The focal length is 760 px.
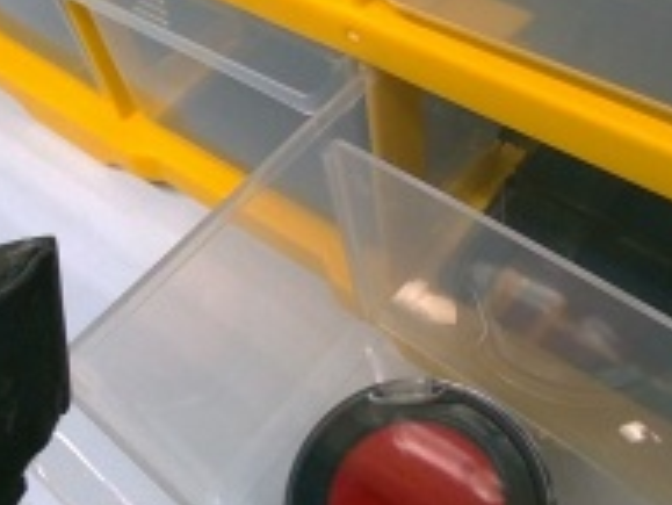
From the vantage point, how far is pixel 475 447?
18.0 cm

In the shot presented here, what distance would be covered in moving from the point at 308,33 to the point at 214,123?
8.9 centimetres

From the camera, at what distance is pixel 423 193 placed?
14.2 centimetres

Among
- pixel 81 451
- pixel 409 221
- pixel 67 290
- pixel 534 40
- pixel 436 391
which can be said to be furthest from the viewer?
pixel 67 290

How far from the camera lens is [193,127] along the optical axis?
252 millimetres

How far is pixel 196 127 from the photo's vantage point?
9.85 inches

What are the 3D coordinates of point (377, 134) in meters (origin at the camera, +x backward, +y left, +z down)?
(-0.163, -0.009, -0.026)

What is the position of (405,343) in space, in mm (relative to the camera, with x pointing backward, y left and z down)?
(-213, -20, 25)

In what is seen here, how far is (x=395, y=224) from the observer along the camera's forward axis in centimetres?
15.9

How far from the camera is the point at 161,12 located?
186mm

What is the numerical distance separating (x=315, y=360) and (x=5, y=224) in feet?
0.464

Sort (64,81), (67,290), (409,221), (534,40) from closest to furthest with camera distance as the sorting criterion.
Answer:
(534,40) < (409,221) < (67,290) < (64,81)

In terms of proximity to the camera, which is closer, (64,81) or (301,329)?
(301,329)

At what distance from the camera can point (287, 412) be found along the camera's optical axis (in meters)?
0.223

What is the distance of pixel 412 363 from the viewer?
0.223 metres

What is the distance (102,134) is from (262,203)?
14.8 cm

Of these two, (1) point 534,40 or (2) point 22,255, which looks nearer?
(2) point 22,255

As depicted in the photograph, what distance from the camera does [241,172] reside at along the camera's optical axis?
25.2 centimetres

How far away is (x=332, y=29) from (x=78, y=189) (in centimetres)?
17.2

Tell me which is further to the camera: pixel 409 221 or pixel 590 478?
pixel 590 478

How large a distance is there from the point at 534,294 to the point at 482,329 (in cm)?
2.9

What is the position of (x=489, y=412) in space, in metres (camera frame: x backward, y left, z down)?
(-0.184, -0.037, 0.038)

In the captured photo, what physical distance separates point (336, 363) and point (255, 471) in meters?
0.038
